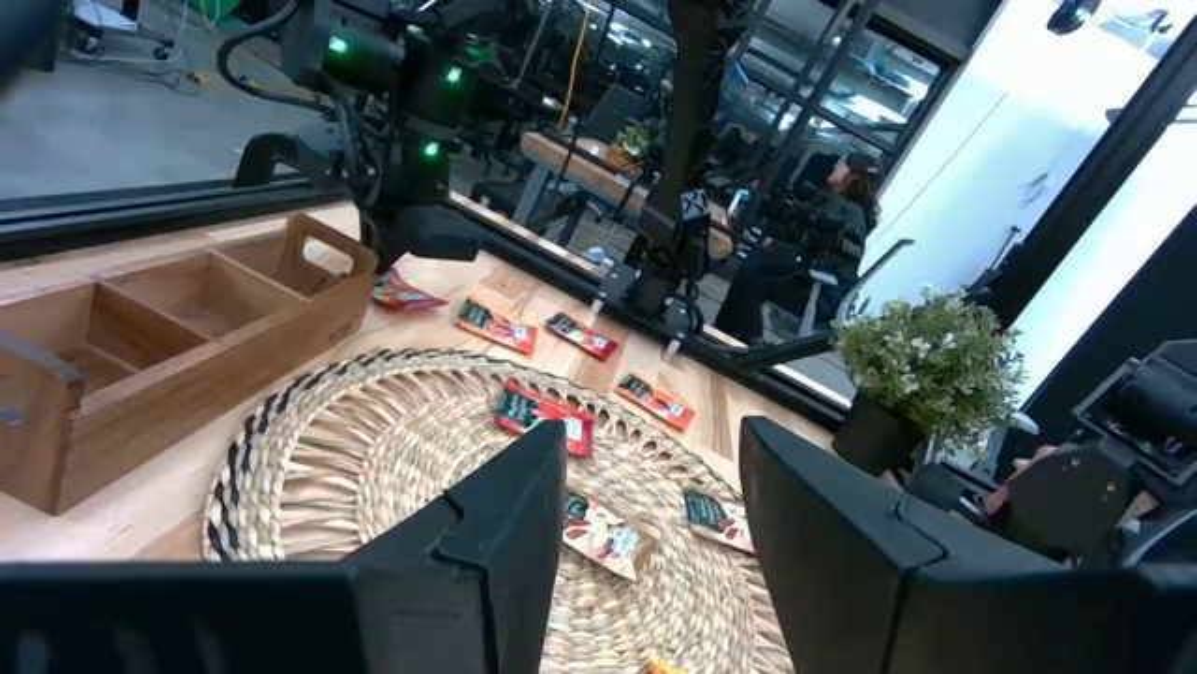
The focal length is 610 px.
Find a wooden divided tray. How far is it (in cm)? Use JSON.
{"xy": [143, 347], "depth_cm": 31.9}
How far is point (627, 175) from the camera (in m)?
2.125
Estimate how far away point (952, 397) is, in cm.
56.5
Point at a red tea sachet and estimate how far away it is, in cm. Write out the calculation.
Pixel: (567, 328)
Edges: (550, 319), (611, 352)
Size in the image = √((611 − 550)² + (352 − 319)²) = 69 px
Real size ≈ 7.4 cm
Depth = focal length × real size ÷ size in the image = 610 × 7.4 ÷ 69 = 65.4 cm
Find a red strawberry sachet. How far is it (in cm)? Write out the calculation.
Pixel: (479, 319)
Edges: (460, 309), (533, 342)
Size in the image = √((533 − 460)² + (342 − 309)²) = 80 px
Real size ≈ 7.5 cm
Depth = focal length × real size ÷ size in the image = 610 × 7.5 ÷ 80 = 57.2 cm
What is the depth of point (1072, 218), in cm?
61.6
